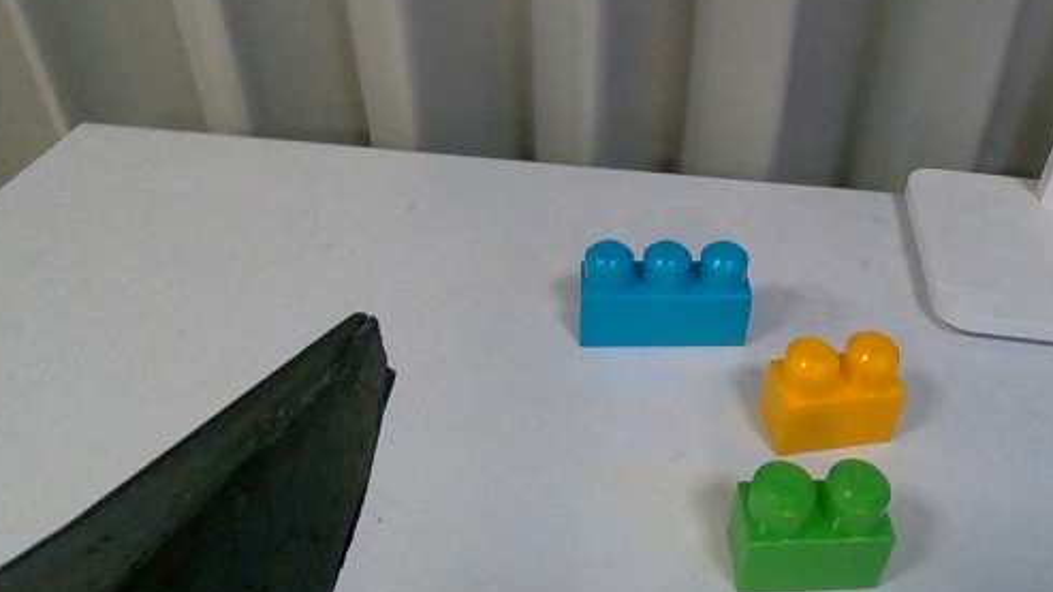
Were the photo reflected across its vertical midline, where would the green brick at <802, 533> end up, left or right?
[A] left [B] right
A
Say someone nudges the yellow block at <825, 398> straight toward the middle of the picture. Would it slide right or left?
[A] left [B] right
A
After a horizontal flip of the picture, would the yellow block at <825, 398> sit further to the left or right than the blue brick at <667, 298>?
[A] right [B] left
B
